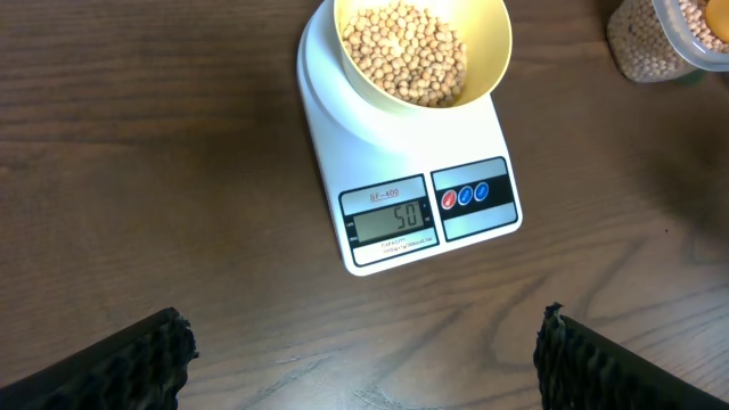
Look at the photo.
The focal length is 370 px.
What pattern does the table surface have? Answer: Dark wood grain
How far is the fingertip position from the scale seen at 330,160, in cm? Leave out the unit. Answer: 18.3
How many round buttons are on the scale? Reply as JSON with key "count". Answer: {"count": 3}
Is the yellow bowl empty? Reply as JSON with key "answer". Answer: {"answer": "no"}
